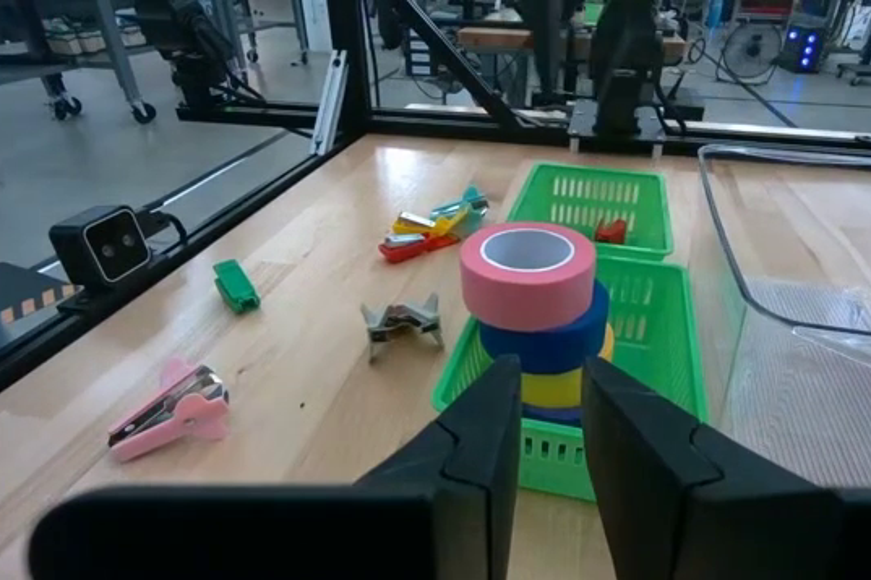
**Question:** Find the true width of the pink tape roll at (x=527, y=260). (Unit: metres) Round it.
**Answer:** 0.06m

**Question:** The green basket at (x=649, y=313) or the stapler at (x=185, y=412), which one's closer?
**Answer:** The stapler

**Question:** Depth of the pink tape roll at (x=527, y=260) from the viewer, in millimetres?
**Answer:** 240mm

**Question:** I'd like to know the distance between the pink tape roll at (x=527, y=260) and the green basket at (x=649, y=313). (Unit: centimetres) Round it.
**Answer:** 13cm

